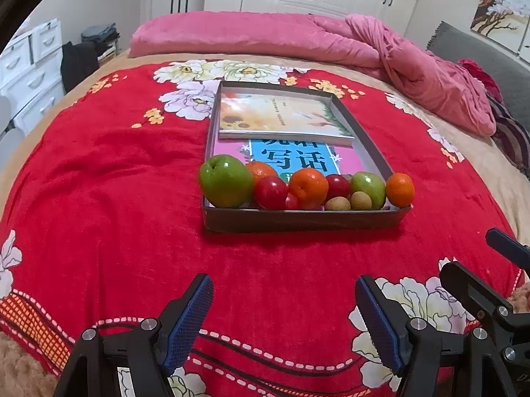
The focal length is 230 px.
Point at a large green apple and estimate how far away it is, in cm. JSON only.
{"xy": [225, 180], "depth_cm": 17.1}
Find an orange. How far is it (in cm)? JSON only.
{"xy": [308, 184], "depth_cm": 21.4}
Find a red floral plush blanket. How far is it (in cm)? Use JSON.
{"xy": [101, 238], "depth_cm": 16.9}
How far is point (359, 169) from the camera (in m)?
0.31
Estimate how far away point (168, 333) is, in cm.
6.9
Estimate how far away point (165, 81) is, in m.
0.36
